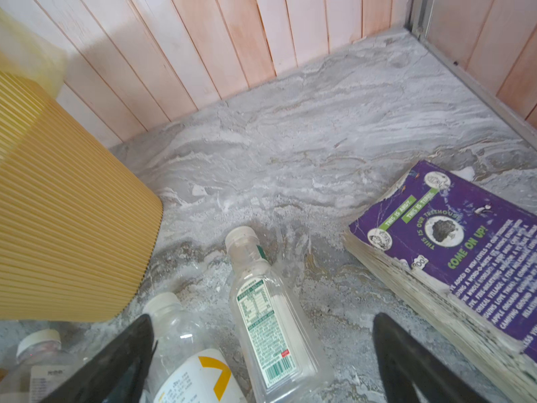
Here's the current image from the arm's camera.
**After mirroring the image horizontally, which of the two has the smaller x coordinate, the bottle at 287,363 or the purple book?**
the purple book

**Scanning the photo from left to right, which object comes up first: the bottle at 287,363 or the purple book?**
the bottle

